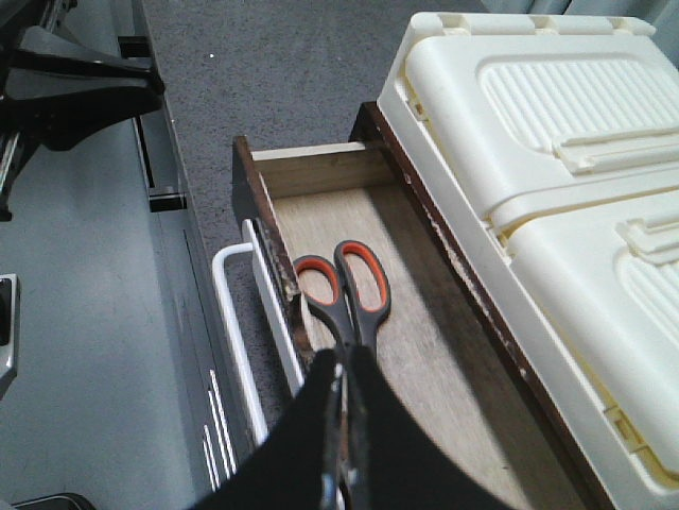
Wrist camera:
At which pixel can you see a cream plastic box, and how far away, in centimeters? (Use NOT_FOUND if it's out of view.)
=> column 552, row 138, 32.6 centimetres
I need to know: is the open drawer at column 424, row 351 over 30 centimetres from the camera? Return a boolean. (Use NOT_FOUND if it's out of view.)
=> true
